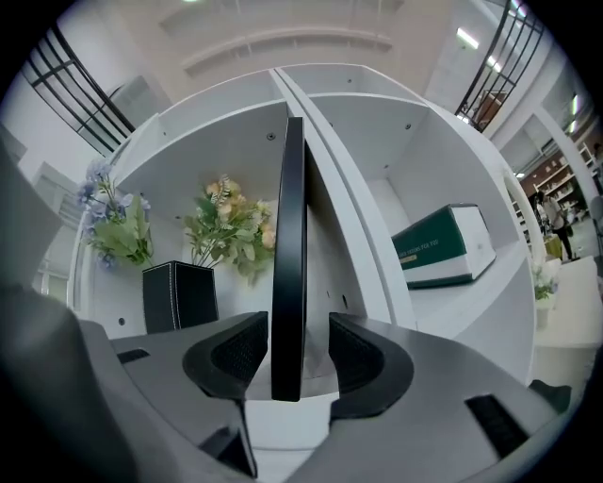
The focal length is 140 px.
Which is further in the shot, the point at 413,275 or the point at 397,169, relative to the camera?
the point at 397,169

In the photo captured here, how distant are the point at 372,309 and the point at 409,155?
396 millimetres

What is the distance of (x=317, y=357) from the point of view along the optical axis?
265mm

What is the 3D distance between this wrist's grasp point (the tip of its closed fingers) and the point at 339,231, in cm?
7.1

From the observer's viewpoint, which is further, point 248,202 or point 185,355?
point 248,202

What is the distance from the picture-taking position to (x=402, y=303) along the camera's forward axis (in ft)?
0.265

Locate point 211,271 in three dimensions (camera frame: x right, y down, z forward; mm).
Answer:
(-155, 53, 227)

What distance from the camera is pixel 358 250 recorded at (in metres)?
0.095

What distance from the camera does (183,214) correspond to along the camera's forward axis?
0.341m

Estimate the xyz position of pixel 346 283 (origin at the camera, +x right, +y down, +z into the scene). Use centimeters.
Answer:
(4.1, 3.7, 11.8)

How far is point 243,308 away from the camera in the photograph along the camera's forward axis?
0.318 m

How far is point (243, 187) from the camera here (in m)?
0.317

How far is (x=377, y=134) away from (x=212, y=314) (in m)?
0.466

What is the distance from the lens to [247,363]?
0.067m

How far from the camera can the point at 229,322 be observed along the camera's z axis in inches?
2.90

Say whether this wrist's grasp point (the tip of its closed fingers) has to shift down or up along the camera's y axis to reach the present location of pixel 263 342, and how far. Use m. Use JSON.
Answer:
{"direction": "down", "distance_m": 0.025}

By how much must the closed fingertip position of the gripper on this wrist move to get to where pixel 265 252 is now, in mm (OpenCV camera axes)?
(-63, -30, 181)

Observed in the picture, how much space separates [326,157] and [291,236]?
0.085 meters

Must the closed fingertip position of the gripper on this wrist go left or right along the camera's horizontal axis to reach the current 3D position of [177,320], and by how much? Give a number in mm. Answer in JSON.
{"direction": "left", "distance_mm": 146}

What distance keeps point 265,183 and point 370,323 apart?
1.109 feet

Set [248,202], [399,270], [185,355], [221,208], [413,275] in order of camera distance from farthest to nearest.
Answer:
[248,202], [221,208], [413,275], [399,270], [185,355]

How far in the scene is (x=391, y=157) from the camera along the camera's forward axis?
306mm

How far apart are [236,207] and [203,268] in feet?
0.409

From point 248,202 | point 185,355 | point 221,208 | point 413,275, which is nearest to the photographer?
point 185,355

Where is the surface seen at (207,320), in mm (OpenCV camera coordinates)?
(-142, 123, 183)

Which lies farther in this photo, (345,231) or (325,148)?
(325,148)

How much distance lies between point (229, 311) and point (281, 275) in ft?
1.067
